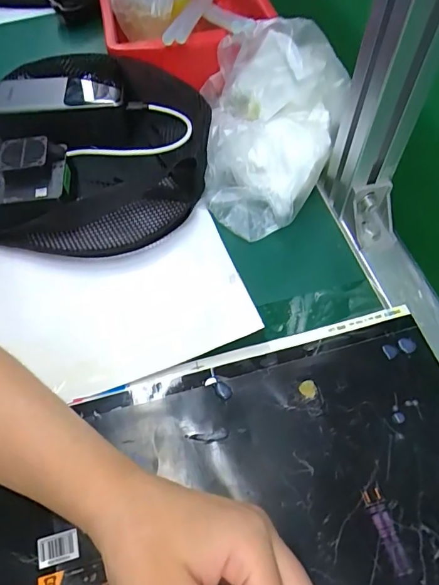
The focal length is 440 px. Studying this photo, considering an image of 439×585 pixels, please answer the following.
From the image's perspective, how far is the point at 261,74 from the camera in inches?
16.08

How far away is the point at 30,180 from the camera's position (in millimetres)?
381

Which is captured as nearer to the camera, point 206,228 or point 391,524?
point 391,524

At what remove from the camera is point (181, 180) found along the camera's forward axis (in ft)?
1.313

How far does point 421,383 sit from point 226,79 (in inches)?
13.10

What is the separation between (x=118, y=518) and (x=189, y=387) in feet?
0.386

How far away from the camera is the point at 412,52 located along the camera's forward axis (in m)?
0.275

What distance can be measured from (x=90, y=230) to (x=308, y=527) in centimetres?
29.4

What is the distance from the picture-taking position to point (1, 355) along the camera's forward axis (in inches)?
11.06

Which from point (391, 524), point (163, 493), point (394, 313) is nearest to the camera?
point (163, 493)

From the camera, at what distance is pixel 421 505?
10.89 inches

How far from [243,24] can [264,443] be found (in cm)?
35.9

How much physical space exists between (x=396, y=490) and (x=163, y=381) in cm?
17.1

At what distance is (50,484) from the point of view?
222mm

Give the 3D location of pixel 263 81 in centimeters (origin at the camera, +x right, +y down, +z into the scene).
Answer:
(4.1, -19.7, 41.1)

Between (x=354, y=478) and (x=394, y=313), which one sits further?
(x=394, y=313)

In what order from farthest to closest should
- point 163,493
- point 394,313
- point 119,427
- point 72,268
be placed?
point 72,268, point 394,313, point 119,427, point 163,493

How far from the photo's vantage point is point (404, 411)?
0.306m

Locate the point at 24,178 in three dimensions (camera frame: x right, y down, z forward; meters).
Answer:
(-0.170, -0.099, 0.381)

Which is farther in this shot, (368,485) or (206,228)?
(206,228)

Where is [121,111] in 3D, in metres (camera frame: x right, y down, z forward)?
(-0.095, -0.175, 0.424)

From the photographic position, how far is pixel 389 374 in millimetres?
321

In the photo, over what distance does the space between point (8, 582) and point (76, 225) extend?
268 millimetres
